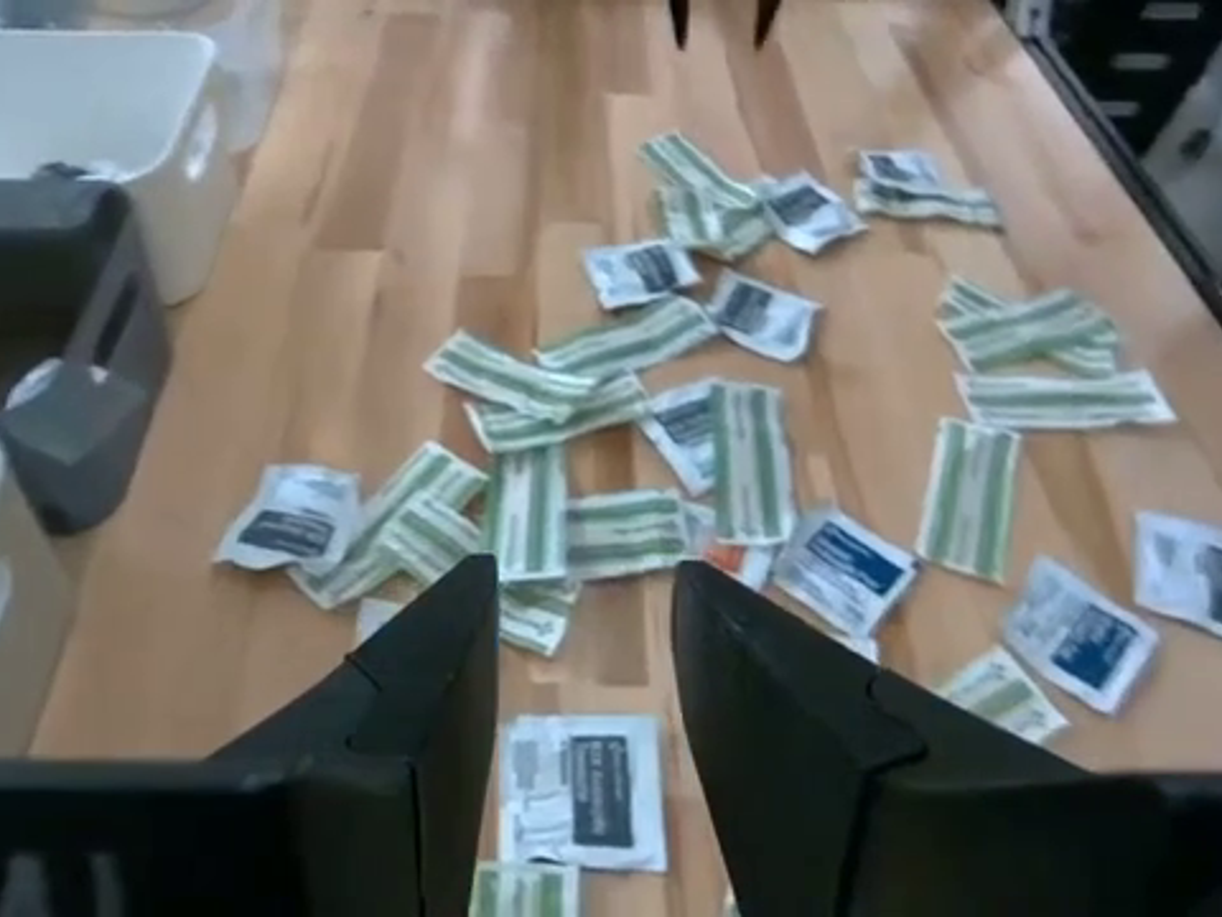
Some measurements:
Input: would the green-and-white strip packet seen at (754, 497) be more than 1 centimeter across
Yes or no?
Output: Yes
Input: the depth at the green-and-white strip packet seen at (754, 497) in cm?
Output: 35.5 centimeters
